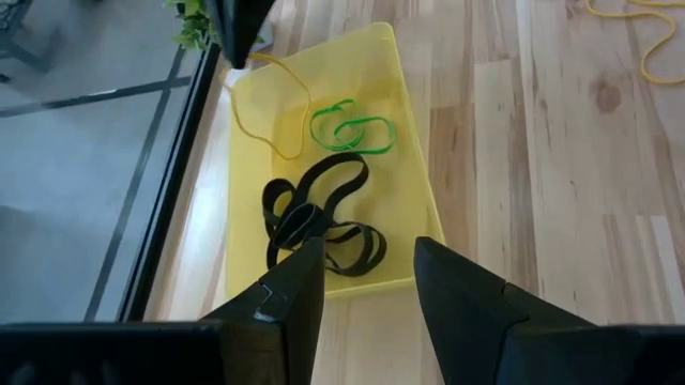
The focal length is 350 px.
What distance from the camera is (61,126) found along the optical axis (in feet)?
7.92

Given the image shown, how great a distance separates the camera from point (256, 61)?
1.618ft

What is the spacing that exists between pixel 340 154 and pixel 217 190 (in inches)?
6.74

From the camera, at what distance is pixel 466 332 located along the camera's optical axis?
0.239 ft

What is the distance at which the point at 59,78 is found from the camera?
267.7 cm

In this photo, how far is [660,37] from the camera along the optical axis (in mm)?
302

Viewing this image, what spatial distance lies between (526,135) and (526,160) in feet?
0.09

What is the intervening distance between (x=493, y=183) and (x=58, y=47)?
3.80 metres

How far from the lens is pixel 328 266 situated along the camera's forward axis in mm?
326

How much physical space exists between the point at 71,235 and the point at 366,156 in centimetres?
225.1

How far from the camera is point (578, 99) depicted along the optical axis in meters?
0.31

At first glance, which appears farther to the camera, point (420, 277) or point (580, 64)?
point (580, 64)

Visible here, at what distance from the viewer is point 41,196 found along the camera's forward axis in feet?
7.21

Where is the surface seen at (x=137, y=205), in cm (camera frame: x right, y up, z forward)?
(-110.8, -5.5, 183.7)

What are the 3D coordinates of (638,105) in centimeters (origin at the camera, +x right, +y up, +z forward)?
(24.8, 7.6, 29.0)

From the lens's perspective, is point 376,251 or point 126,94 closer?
point 376,251

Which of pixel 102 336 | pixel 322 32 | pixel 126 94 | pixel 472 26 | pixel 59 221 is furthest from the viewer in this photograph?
pixel 126 94

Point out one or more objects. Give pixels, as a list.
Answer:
- thin yellow rubber band (280, 102)
